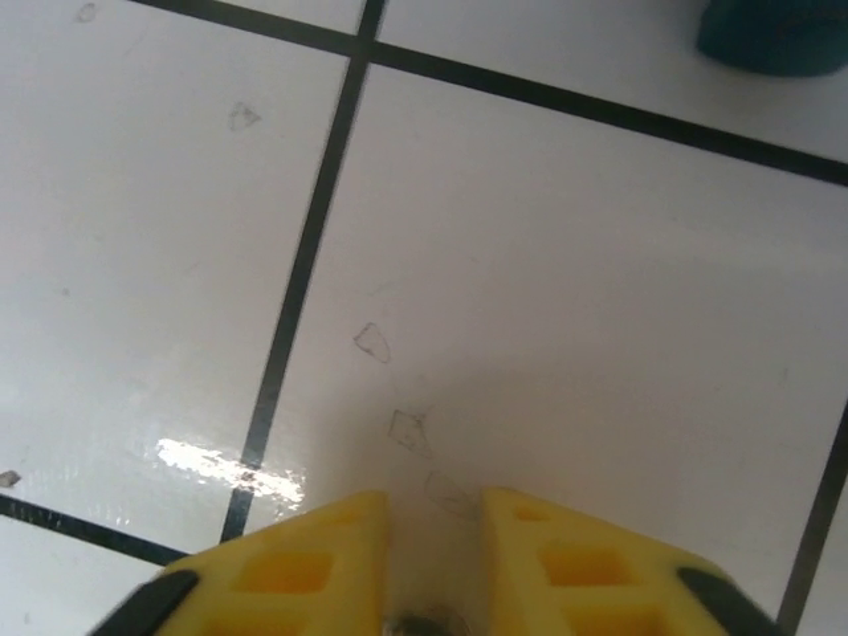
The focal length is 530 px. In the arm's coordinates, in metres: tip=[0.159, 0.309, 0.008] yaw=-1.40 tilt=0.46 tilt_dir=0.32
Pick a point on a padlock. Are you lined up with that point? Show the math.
Padlock: at (775, 33)
Going straight down, the gripper lands at: (435, 513)
Offset right in the image ~ 0.055 m
Offset up in the image ~ 0.078 m
Image right, in the arm's axes = (cos(yaw), sin(yaw)) = (cos(-1.40), sin(-1.40)) = (0.170, -0.985)
Image up, in the arm's axes = (-sin(yaw), cos(yaw)) = (0.985, 0.170)
Move = offset right * image right + offset up * image up = 0.055 * (0.170, -0.985) + 0.078 * (0.985, 0.170) = (0.086, -0.041) m
Goal = tip + move = (0.159, 0.309) + (0.086, -0.041) = (0.245, 0.268) m
Distance to move = sqrt(0.086**2 + (-0.041)**2) = 0.095 m
Lined up (within 0.02 m)? 0.095 >= 0.02, so no
